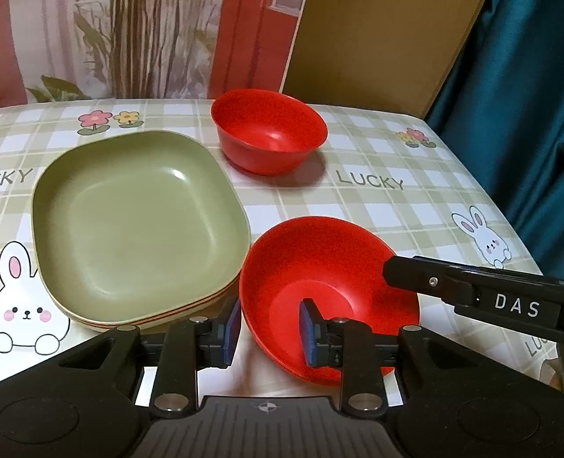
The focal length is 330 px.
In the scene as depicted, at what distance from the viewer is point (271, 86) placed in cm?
45.7

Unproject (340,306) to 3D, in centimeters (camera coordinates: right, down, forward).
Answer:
(3.9, 5.2, 21.5)

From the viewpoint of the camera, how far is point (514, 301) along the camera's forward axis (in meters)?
0.106

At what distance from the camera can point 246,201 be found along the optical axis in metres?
0.301

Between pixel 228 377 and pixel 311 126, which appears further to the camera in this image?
pixel 311 126

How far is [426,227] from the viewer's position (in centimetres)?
34.4

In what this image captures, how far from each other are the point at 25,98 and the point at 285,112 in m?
0.389

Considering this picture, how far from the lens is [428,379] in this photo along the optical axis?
0.065 m

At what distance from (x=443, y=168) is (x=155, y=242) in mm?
415

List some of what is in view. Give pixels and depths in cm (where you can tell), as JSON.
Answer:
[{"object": "printed backdrop", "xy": [97, 18], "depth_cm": 30.1}, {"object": "table", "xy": [406, 203], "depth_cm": 36.4}, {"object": "brown board", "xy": [384, 18], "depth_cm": 42.8}, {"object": "teal curtain", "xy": [560, 106]}, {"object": "red bowl", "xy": [318, 264], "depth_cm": 22.2}]

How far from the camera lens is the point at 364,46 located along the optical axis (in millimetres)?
469

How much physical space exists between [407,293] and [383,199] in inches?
7.07

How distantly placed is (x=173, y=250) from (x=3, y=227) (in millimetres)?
163

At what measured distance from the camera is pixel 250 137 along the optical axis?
1.166 ft

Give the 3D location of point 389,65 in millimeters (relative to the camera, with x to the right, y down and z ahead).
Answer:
(187, -281, 497)

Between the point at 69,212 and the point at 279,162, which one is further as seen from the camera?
the point at 279,162

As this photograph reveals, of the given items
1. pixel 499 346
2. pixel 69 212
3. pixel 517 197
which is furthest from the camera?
pixel 517 197

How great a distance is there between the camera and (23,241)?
0.684 feet
